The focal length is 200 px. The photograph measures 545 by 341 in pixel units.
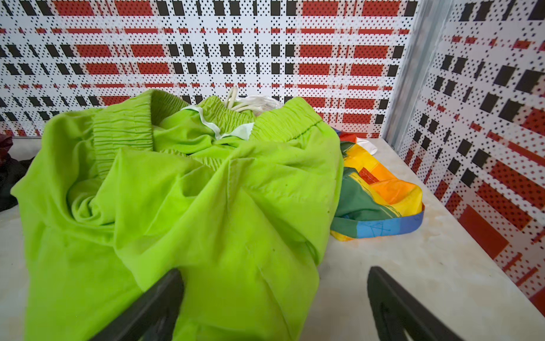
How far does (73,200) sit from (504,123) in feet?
1.53

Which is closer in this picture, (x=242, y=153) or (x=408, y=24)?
(x=242, y=153)

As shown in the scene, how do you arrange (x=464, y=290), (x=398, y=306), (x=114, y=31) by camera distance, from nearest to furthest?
(x=398, y=306) → (x=464, y=290) → (x=114, y=31)

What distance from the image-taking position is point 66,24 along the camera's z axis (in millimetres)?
404

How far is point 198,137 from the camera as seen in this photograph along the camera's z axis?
0.763 feet

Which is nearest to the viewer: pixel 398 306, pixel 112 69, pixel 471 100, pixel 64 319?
pixel 398 306

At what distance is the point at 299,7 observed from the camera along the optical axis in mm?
374

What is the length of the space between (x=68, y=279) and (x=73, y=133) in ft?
0.36

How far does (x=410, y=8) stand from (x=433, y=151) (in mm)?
256

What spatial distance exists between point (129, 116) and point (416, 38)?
493 millimetres

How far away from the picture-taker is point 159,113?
23.6 cm

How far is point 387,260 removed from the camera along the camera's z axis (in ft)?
0.73

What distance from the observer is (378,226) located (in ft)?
0.75

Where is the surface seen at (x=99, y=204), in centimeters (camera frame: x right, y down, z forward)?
(-11.6, 2.1, 13.6)

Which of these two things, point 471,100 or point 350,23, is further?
point 350,23

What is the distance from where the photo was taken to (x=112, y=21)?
0.40 meters

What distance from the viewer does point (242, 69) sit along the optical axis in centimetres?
44.5

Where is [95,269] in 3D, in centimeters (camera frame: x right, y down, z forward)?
(-11.6, 6.1, 13.4)

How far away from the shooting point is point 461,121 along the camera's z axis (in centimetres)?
31.4

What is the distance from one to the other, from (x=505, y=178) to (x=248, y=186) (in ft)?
1.12

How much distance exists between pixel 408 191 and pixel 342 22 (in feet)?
1.08

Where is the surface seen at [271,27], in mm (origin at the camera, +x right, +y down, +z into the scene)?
(-2, -269, 396)

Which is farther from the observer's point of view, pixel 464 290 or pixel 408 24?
pixel 408 24
